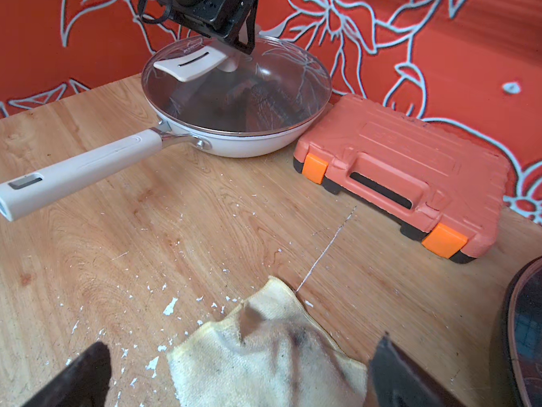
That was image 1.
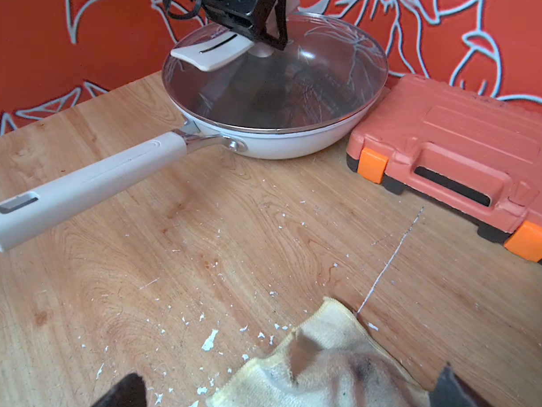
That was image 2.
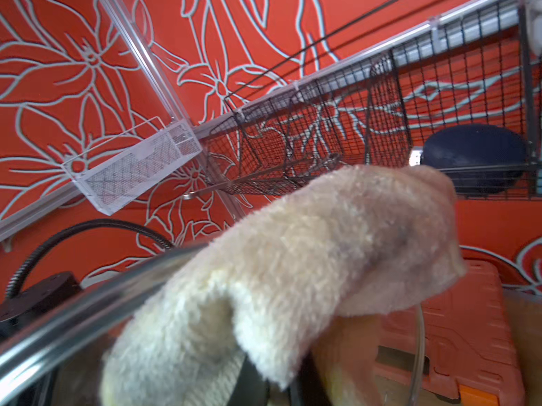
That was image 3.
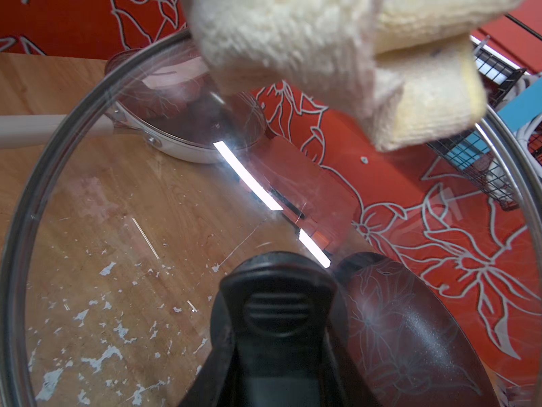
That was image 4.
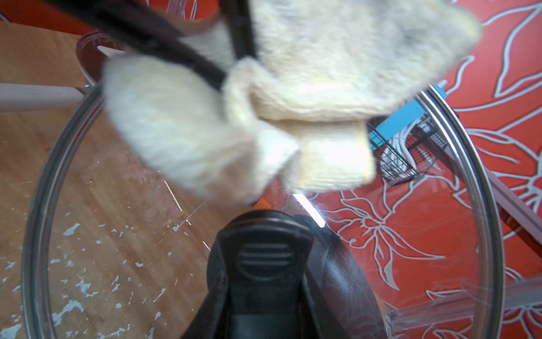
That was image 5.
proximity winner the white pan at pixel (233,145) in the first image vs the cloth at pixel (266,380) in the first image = cloth
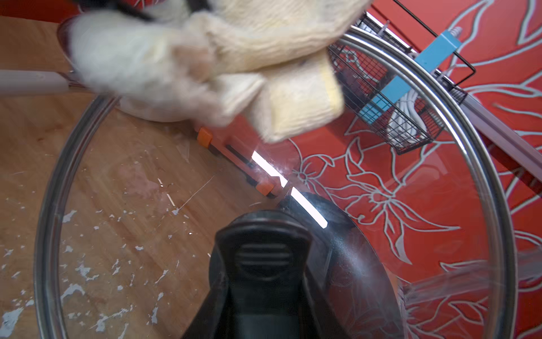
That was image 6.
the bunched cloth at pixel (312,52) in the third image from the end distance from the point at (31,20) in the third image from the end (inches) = 28.9
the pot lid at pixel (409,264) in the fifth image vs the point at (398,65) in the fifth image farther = pot lid at pixel (409,264) in the fifth image
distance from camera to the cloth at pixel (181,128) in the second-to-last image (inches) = 2.1
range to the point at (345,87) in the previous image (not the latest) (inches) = 3.4
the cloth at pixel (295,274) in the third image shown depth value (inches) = 2.7
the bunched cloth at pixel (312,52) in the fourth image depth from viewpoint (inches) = 2.3
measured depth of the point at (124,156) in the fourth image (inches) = 16.7
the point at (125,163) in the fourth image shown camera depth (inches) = 16.4
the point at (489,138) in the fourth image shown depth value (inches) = 4.5
